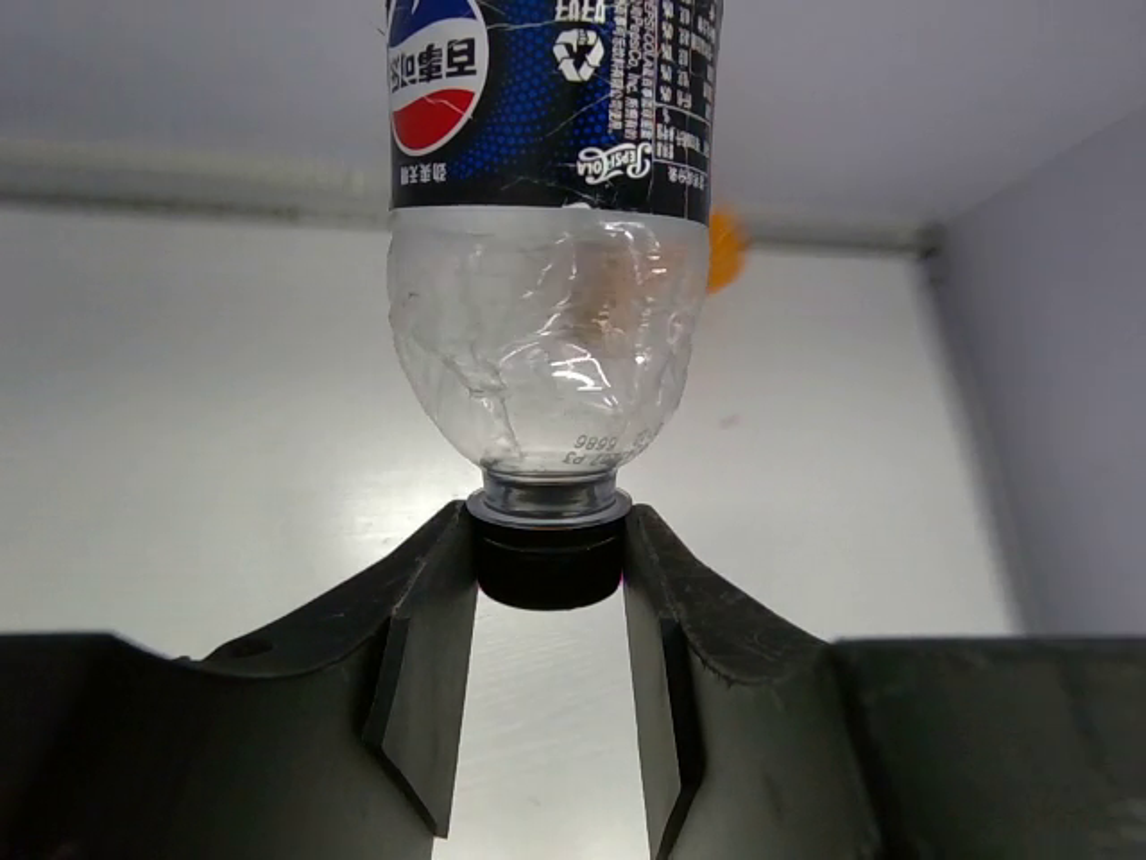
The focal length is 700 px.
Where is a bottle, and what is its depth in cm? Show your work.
Location: (547, 276)
Edges: (389, 262), (706, 264)
Size in pixels = √((706 − 389)² + (264 − 262)²) = 317 px
Physical size ≈ 5.2 cm
Depth = focal length × physical size ÷ size in pixels = 700 × 5.2 ÷ 317 = 11.5 cm
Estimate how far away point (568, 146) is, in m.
0.100
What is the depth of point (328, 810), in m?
0.065
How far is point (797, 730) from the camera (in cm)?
4.1
